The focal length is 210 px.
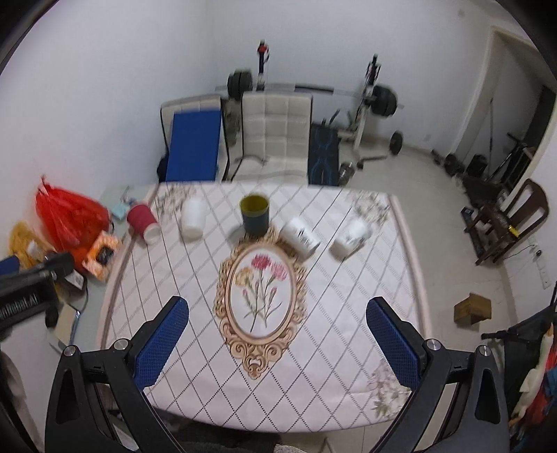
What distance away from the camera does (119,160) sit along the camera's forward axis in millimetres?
802

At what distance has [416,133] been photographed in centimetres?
205.5

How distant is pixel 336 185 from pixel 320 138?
0.574 meters

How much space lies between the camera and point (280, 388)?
37.8 centimetres

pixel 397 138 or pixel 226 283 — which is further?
pixel 397 138

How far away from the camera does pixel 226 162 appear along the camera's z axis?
1.284m

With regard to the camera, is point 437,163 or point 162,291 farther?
point 437,163

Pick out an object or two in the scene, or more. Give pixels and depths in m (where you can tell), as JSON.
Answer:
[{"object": "white cup", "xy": [193, 217], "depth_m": 0.568}, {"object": "table", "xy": [198, 308], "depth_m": 0.478}, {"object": "red paper cup", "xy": [143, 219], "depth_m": 0.551}, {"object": "wooden chair", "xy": [508, 223]}]

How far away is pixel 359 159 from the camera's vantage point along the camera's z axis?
2.016m

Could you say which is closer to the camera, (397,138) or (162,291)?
(162,291)

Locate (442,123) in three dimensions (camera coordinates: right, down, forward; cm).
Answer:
(208.6, -140.5, 181.2)

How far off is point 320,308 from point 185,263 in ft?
1.217

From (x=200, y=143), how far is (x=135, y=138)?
1.248ft

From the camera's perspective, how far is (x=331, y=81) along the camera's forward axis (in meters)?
1.713

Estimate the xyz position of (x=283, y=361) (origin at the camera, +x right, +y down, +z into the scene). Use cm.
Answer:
(1.5, 27.6, 41.4)

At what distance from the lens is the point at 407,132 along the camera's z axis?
6.788 feet

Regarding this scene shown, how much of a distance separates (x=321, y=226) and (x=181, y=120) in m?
1.056

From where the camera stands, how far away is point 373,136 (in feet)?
7.248
